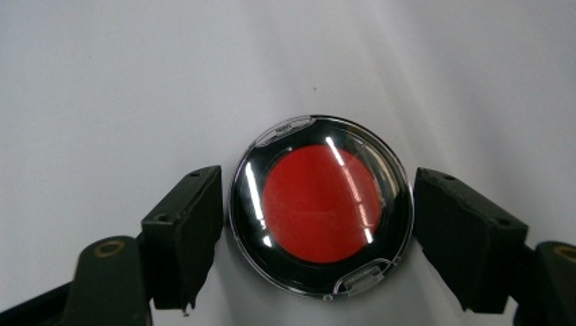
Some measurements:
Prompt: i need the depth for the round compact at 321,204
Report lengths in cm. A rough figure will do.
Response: about 10 cm

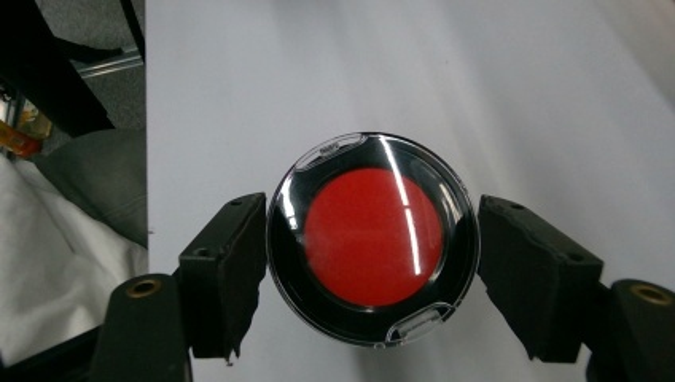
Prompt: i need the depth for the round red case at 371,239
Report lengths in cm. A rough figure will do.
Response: about 9 cm

